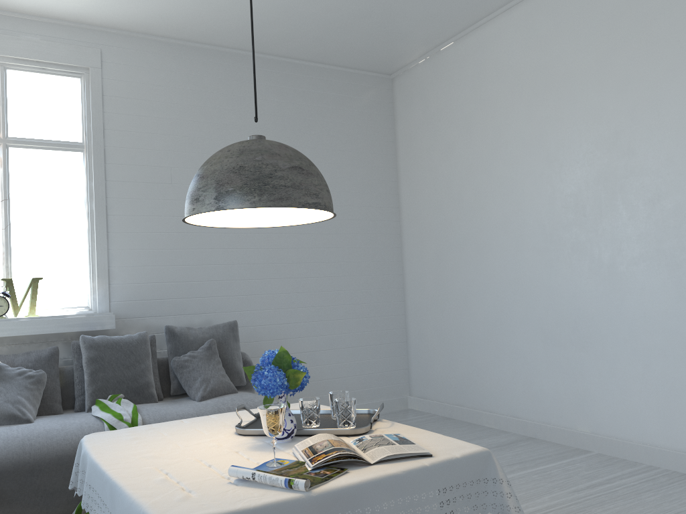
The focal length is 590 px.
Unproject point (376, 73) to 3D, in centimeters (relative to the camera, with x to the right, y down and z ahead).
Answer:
(36, -213, 651)

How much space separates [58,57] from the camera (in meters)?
4.93

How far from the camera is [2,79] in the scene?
477 centimetres

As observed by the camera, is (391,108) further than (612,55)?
Yes

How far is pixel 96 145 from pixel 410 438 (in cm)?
400

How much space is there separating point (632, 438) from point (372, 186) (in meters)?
3.51

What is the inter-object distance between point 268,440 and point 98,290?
3.19 metres

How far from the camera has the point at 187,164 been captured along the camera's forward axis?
5430 mm

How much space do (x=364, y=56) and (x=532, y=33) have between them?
5.86 ft

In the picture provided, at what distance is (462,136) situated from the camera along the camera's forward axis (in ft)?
18.5

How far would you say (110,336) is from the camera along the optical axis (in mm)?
5004

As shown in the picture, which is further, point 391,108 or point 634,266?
point 391,108

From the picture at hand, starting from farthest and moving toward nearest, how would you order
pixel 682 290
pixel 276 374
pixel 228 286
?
pixel 228 286 → pixel 682 290 → pixel 276 374

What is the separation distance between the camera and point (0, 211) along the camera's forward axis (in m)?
4.72

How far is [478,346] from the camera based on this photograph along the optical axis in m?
5.53

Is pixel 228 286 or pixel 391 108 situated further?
pixel 391 108

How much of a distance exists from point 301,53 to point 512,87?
2.11 meters

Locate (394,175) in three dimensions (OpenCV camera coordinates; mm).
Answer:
(575, -1029, 6583)

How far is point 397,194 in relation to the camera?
6586 millimetres

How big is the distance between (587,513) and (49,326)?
3902 mm

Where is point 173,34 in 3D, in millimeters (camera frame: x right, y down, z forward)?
(-1522, -2093, 5322)

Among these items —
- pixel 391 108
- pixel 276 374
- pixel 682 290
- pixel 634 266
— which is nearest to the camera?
pixel 276 374

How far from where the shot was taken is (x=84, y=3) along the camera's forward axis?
185 inches
